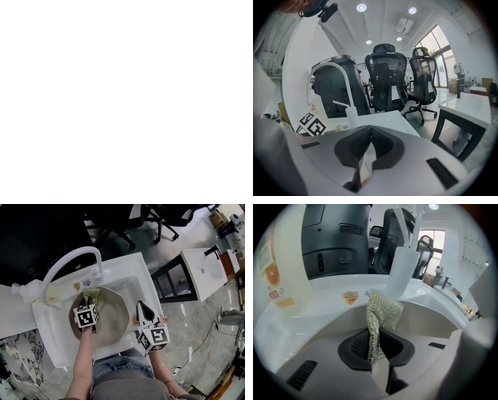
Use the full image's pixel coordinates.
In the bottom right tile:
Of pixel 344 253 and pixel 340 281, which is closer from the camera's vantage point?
pixel 340 281

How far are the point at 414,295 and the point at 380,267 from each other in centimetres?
41.8

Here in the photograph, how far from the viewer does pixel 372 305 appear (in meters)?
0.10

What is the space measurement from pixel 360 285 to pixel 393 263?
9.8 centimetres

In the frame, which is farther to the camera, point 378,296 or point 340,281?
point 340,281

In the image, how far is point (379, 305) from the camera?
109mm

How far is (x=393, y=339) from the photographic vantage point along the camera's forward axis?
6.4 cm

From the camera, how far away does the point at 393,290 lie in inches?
5.57

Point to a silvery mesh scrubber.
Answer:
[381, 309]

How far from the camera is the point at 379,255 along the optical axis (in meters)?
0.43

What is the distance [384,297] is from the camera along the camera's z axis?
11.5 centimetres

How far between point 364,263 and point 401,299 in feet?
1.05

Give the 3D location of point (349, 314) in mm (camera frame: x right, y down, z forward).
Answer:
(-39, 22, 83)

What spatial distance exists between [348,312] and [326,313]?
0.140ft

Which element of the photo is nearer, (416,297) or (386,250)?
(416,297)

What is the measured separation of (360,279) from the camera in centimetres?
15.9

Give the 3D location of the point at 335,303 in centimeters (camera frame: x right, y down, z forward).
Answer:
(-7.8, 0.6, 10.3)

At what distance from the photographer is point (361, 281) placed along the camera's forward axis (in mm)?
158
